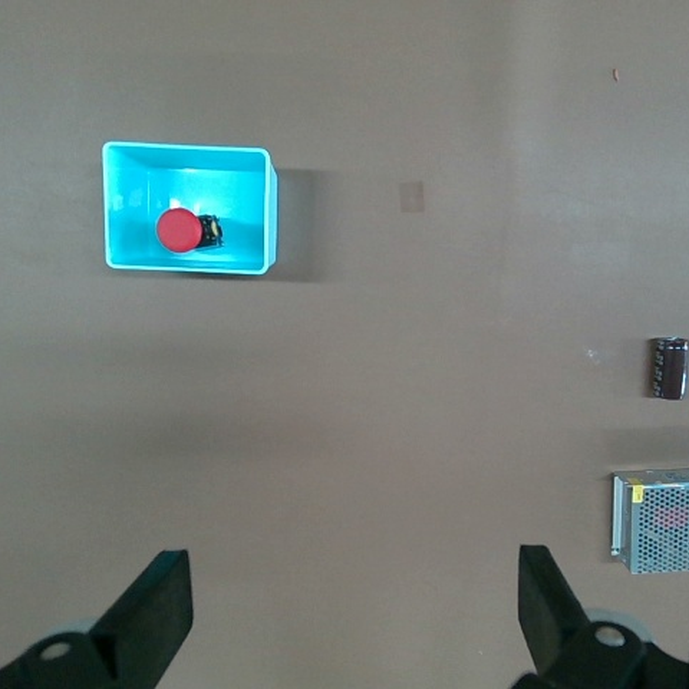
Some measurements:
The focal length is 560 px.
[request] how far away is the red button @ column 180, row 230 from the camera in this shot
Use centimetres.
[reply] 48.1
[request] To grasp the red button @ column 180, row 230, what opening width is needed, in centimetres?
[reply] 3.8
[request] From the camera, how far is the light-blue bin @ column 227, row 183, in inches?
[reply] 21.7
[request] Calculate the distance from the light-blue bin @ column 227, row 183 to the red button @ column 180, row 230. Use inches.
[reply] 3.8
